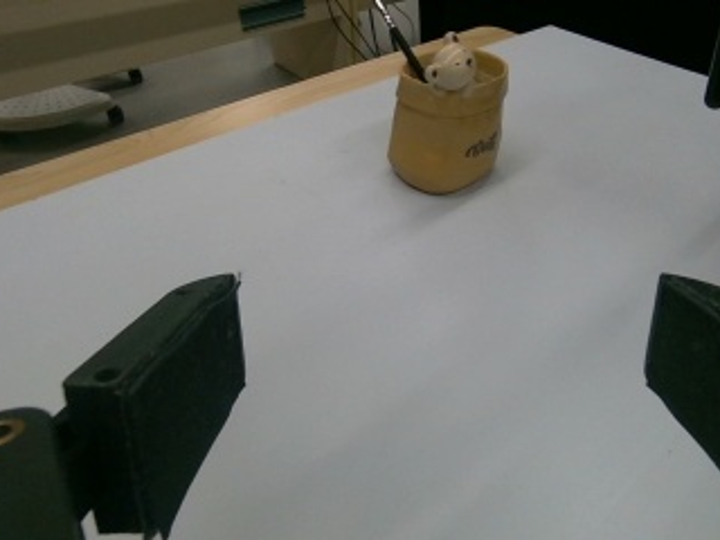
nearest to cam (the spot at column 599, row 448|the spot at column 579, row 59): the spot at column 599, row 448
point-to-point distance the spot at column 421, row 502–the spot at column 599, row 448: 8.3 cm
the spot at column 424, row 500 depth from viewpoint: 19.7 cm
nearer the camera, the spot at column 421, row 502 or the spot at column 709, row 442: the spot at column 709, row 442
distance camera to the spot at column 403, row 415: 22.6 cm
